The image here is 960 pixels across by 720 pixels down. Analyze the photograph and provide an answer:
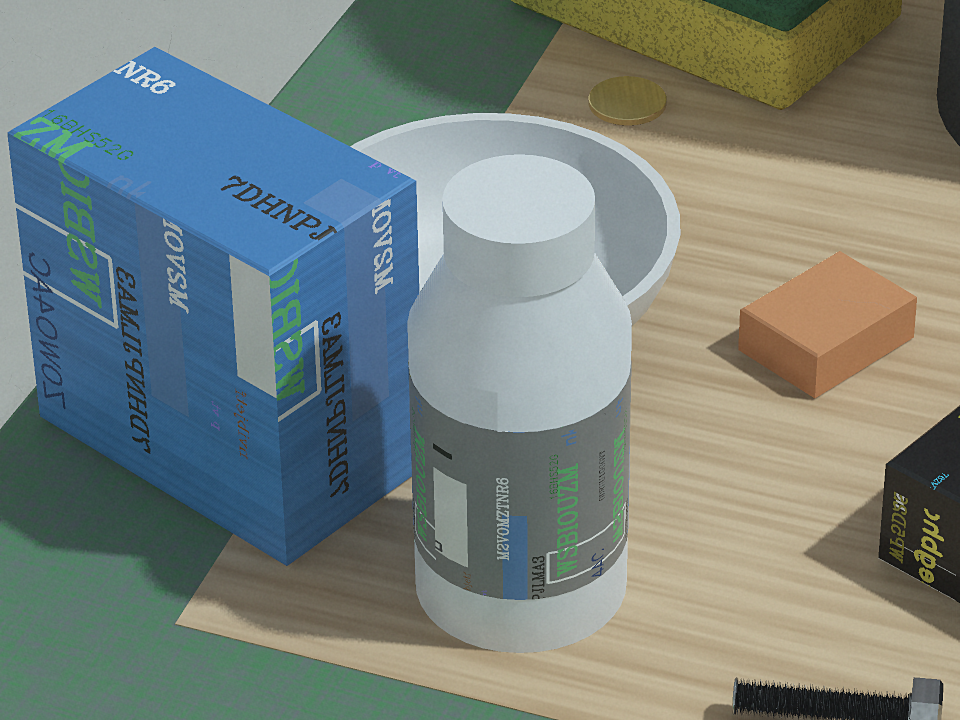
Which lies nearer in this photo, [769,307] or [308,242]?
[308,242]

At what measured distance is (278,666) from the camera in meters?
0.730

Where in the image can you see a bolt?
(840,703)

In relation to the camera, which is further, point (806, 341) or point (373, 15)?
point (373, 15)

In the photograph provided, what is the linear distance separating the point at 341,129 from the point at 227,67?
1668mm

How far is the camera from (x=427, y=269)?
32.69 inches

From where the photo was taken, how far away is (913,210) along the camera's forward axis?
85.4 centimetres

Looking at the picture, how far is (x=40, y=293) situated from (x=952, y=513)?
20.4 centimetres

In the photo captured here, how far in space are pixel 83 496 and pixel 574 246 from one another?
15.0 centimetres

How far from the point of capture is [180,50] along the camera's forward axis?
2557 mm

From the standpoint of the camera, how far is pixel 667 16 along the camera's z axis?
0.893 metres

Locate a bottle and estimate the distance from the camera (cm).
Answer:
(520, 413), 69.2 cm

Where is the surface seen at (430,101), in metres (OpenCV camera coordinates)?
(-0.013, -0.066, 0.894)

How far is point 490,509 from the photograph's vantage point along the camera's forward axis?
0.708 metres

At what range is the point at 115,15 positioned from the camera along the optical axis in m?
2.596

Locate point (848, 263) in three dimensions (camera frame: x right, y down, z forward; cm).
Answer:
(8.6, -2.2, 81.5)

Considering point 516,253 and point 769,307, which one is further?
point 769,307

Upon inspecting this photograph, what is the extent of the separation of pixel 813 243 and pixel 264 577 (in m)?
0.174

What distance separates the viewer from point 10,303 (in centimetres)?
232.0
